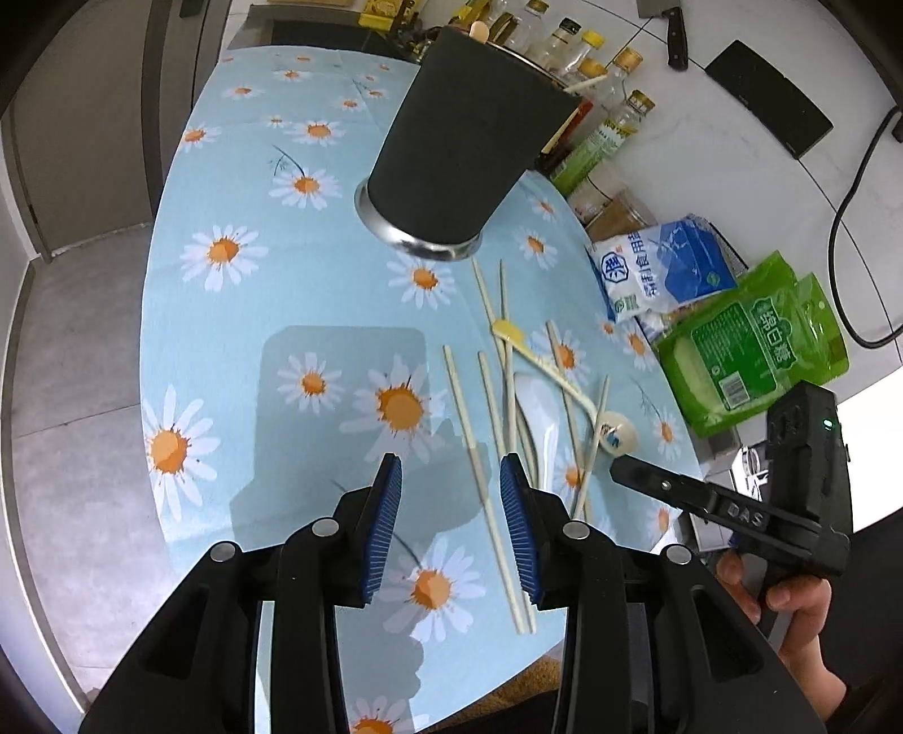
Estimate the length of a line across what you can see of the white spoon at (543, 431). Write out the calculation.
Real size: about 6.7 cm
Opposite edges: (531, 375), (553, 471)
Size in the image = sqrt((553 - 531)^2 + (471 - 375)^2) = 98 px
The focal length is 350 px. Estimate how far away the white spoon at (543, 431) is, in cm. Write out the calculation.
Distance from the camera = focal length * real size / size in the image = 350 * 6.7 / 98 = 23.9 cm
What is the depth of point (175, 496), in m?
0.12
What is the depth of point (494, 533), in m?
0.19
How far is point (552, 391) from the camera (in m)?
0.26
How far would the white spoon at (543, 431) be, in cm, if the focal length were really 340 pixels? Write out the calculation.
Distance from the camera = focal length * real size / size in the image = 340 * 6.7 / 98 = 23.2 cm
